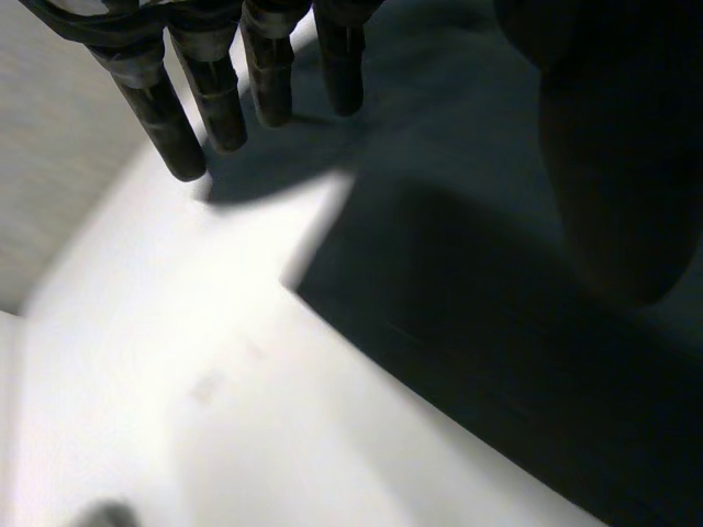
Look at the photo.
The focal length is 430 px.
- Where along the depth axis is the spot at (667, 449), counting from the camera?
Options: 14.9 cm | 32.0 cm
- 14.9 cm
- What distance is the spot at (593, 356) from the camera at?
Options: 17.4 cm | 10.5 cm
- 17.4 cm
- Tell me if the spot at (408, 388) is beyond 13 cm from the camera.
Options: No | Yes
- Yes
